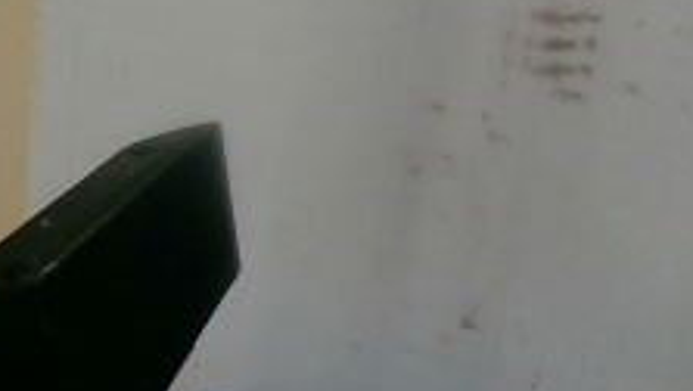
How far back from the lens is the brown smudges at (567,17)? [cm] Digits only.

26.9

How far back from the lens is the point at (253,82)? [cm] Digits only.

33.2

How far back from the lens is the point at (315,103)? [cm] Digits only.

32.2

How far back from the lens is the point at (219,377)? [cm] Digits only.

37.7

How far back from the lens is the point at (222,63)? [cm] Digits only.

33.6

